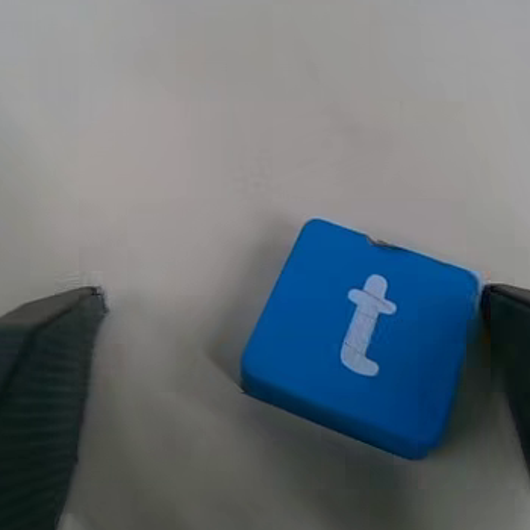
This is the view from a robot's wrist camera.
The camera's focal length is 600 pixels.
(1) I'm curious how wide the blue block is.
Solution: 31 mm
